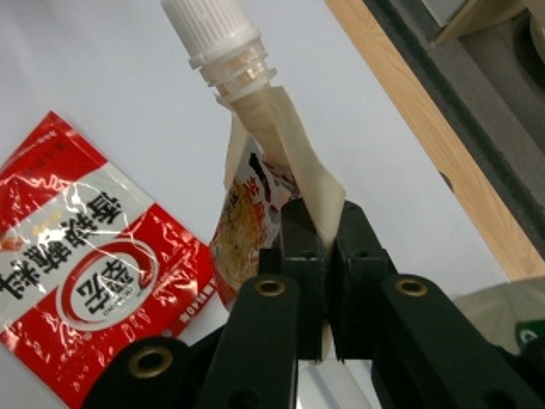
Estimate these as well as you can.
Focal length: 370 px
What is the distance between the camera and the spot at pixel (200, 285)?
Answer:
Its depth is about 326mm.
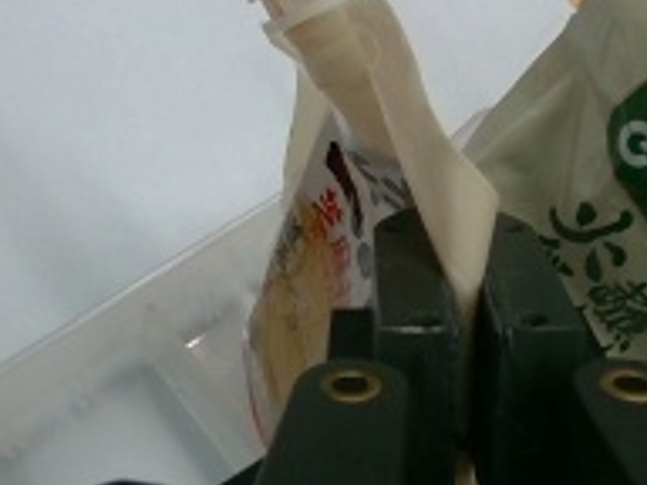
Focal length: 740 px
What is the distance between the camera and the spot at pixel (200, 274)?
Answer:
Its depth is about 275mm.
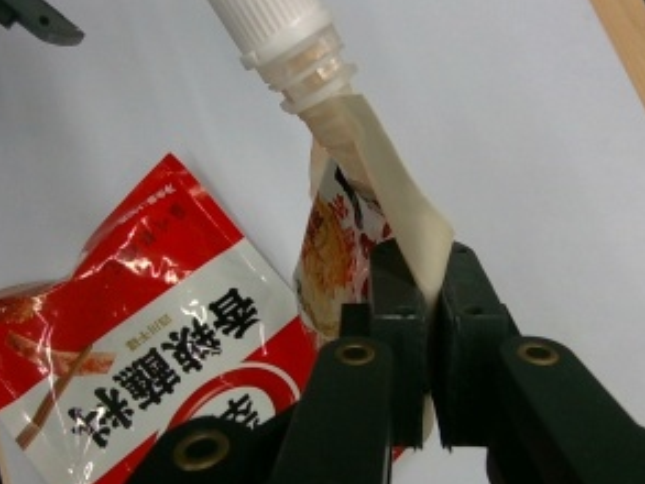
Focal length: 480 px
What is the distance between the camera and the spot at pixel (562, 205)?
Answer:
Its depth is about 341mm.
